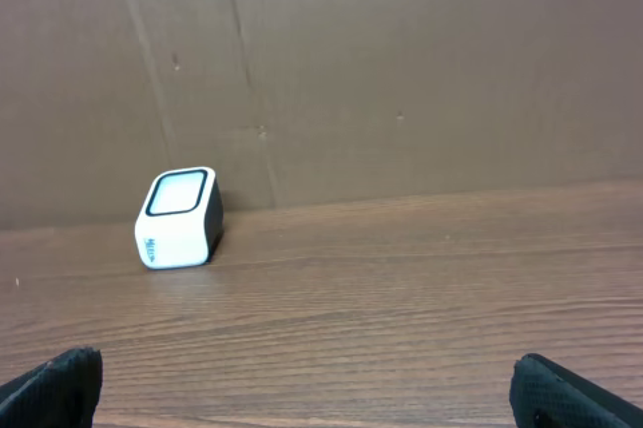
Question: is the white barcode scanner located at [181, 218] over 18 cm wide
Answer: No

